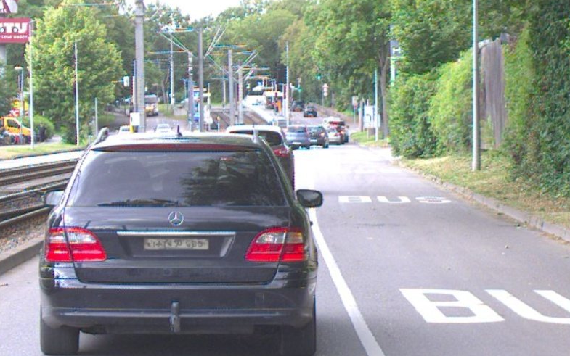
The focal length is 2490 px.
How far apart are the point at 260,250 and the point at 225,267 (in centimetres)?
24

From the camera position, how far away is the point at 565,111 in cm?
4604

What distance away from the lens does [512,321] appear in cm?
1958

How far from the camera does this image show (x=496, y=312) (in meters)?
20.2

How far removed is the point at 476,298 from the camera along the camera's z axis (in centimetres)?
2211

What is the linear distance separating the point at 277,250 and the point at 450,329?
4.21m

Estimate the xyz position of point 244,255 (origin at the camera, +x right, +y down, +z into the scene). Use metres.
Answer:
(-0.24, 0.46, 14.71)

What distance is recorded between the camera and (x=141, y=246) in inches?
581

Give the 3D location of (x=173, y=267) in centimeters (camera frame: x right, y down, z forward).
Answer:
(-65, 53, 1458)

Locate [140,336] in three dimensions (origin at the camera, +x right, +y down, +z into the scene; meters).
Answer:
(-0.86, 0.94, 14.81)

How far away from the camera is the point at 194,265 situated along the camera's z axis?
1474 centimetres

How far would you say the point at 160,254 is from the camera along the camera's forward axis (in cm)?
1479

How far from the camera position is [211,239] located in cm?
1467

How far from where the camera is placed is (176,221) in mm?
14671
